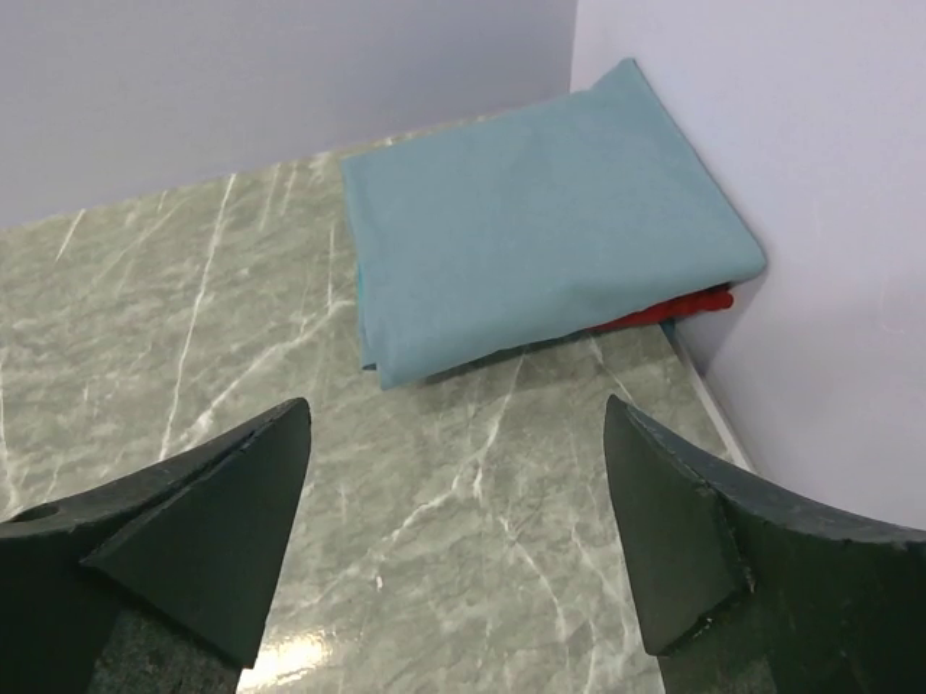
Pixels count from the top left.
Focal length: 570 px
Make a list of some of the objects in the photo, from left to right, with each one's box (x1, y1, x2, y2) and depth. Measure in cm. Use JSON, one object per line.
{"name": "blue-gray folded cloth", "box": [343, 59, 765, 389], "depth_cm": 39.5}
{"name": "red cloth", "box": [590, 285, 734, 333], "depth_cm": 41.6}

